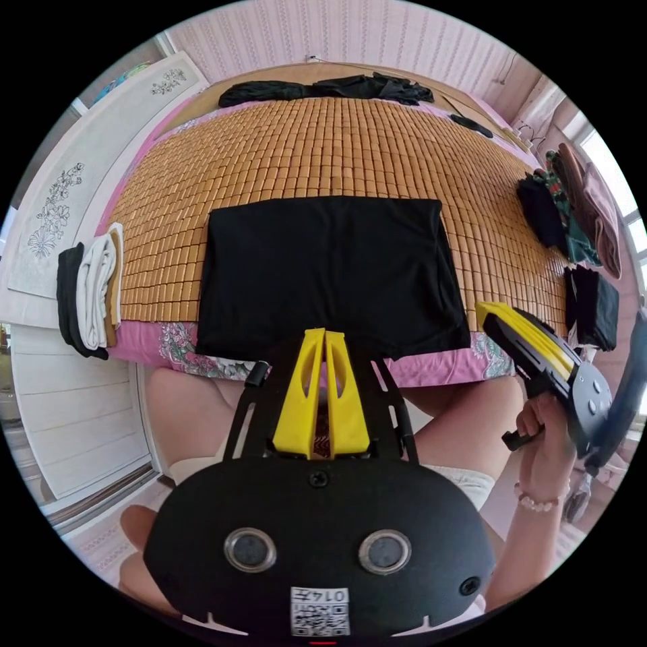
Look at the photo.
What depth would a depth sensor at the camera report for the folded black shirt near <330, 269>? [millimeters] A rough figure will do.
Approx. 333 millimeters.
Tell me the distance between the camera and the spot at pixel <450, 208>. [millimeters] A rough figure will do.
Approx. 356 millimeters.
Distance of the spot at pixel <479, 224> relative to the folded black shirt near <330, 269>? [millimeters] A rough figure will do.
Approx. 426 millimeters.
Is the camera more than 800 millimeters away from the spot at pixel <179, 373>? (Y/N)
N.
How far apart, point to point, are the spot at pixel <205, 376> and the spot at pixel <450, 208>? [millimeters] A rough figure will do.
Approx. 717 millimeters.
What's the range from the camera to the spot at pixel <266, 228>? [millimeters] A rough figure will do.
Approx. 336 millimeters.
